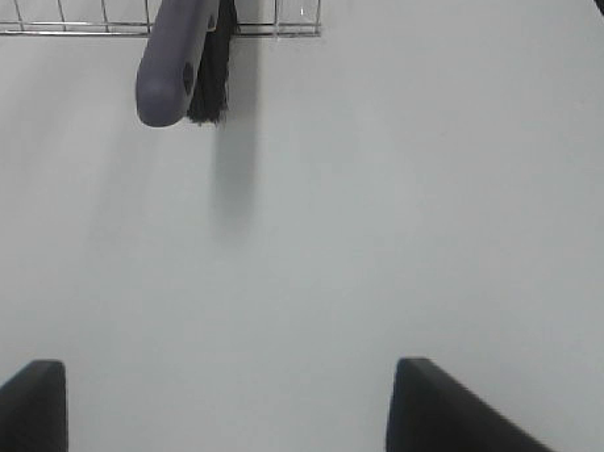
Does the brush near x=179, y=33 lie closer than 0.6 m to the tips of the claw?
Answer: Yes
